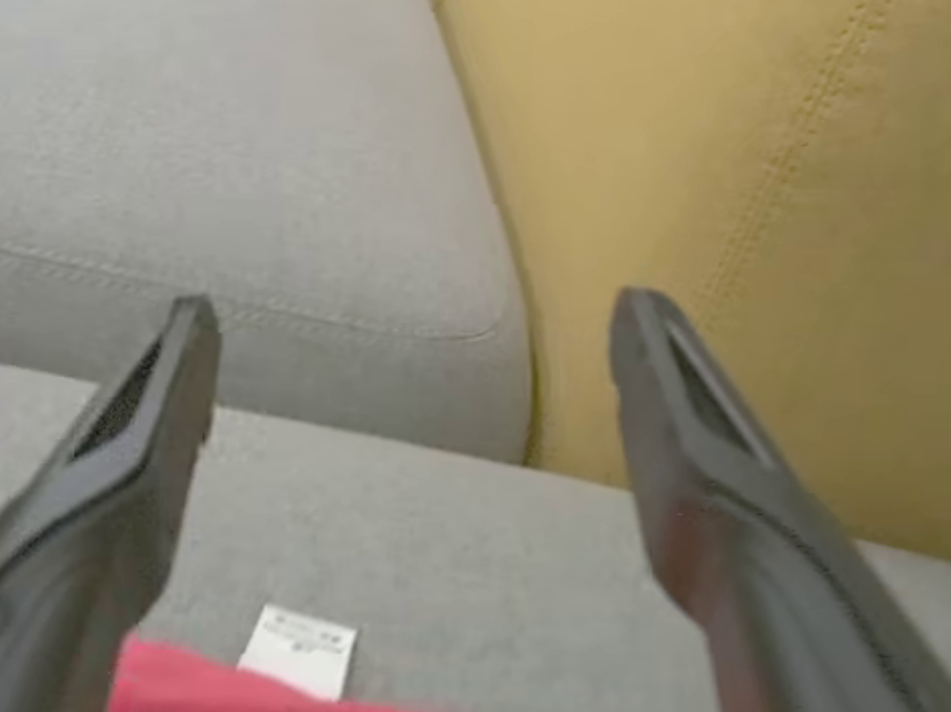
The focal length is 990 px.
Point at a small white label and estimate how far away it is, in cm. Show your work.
Pixel: (301, 648)
Endpoints: (252, 636), (349, 668)
Span in pixels = √((349 - 252)² + (668 - 636)²) = 102 px
Actual span ≈ 2.6 cm
Depth = focal length × actual span / span in pixels = 990 × 2.6 / 102 = 25.2 cm
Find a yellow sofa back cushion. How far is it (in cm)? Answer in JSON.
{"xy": [877, 99], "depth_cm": 40.1}
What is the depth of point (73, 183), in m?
0.488
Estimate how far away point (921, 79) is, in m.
0.394
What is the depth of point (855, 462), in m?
0.469
